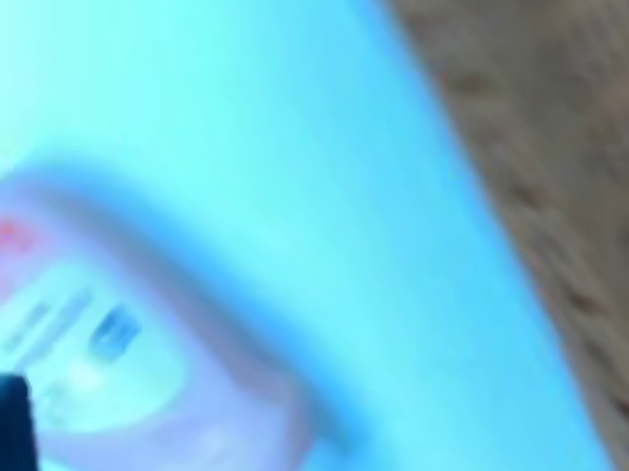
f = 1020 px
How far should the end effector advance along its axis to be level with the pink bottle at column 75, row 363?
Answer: Approximately 9.9 cm
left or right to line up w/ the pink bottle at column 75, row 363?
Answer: Left
